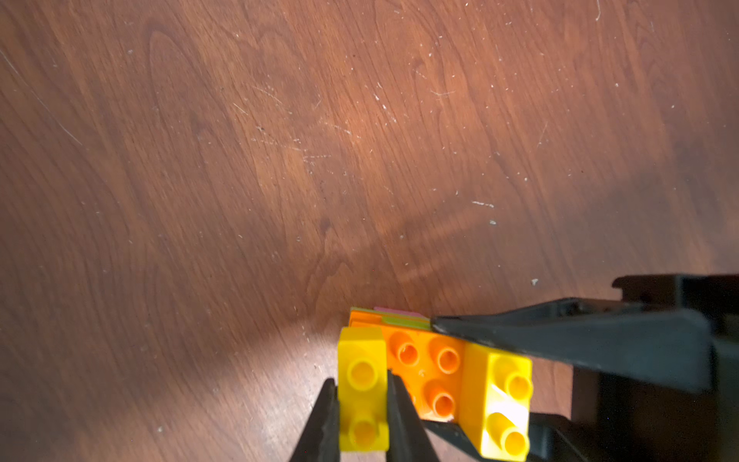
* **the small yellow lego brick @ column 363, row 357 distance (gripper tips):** 0.025 metres.
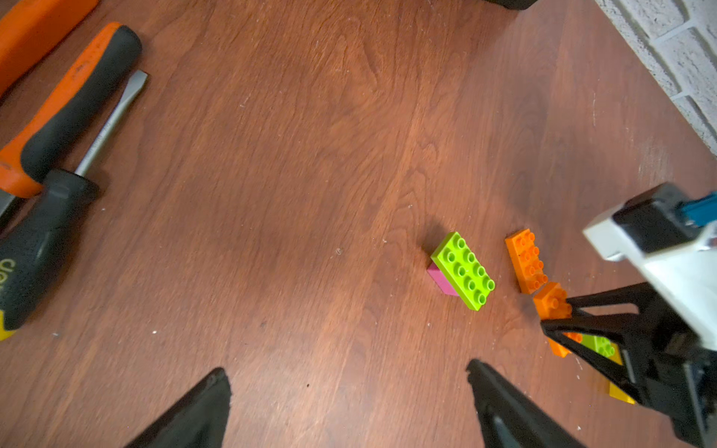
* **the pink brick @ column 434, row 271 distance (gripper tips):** 0.158 metres.
